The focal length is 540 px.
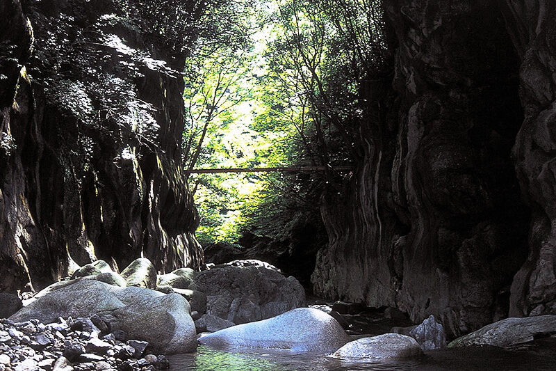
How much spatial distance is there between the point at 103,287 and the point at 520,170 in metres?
7.64

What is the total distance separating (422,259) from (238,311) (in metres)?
4.93

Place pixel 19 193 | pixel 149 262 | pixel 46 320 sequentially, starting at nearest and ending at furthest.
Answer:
pixel 46 320 → pixel 19 193 → pixel 149 262

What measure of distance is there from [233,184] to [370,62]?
1085 cm

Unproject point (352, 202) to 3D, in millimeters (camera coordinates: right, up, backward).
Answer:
(2636, -613, -18875)

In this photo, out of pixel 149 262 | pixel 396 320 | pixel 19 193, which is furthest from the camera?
pixel 396 320

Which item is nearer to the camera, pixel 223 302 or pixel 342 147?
pixel 223 302

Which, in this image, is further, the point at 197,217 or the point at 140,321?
the point at 197,217

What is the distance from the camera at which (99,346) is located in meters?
5.65

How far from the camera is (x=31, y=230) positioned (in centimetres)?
847

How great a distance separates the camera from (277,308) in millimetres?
12234

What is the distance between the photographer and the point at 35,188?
909 centimetres

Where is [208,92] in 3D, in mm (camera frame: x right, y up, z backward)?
(-3172, 4198, -24297)

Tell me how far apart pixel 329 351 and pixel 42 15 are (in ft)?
23.2

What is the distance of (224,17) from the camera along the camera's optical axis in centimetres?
1809

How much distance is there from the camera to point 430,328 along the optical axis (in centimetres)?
859

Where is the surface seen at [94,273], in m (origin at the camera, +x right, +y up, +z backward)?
(-3.06, -1.46, -8.91)

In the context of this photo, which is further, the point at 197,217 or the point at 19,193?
the point at 197,217

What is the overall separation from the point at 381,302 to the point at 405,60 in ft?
23.1

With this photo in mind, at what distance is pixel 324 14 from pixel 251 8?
2.95 meters

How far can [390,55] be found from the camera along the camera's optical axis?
1703 cm

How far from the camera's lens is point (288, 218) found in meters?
25.2

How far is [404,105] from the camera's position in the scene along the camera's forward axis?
15047 millimetres
